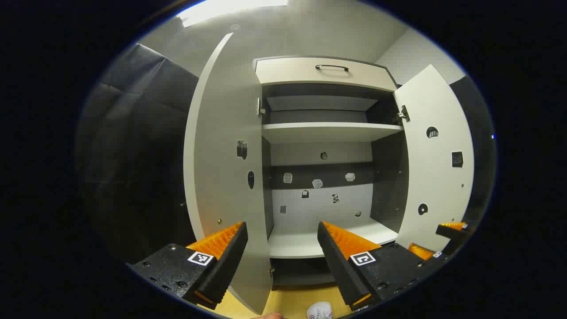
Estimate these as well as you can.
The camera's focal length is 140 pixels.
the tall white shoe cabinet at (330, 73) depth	36.1 cm.
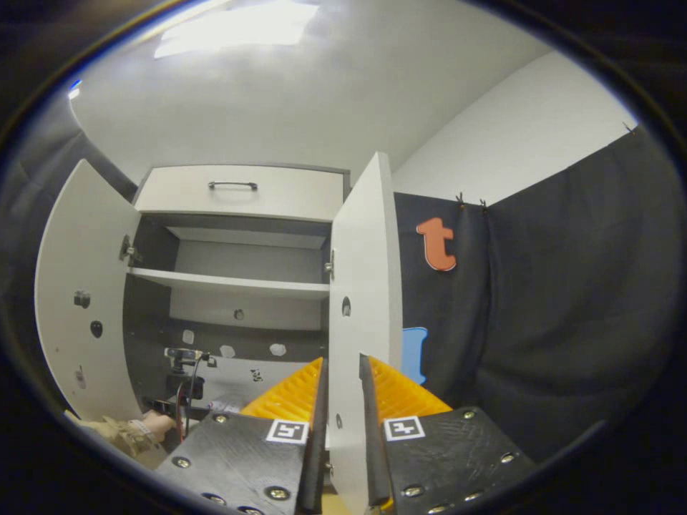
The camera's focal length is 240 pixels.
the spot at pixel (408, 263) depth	85.9 cm.
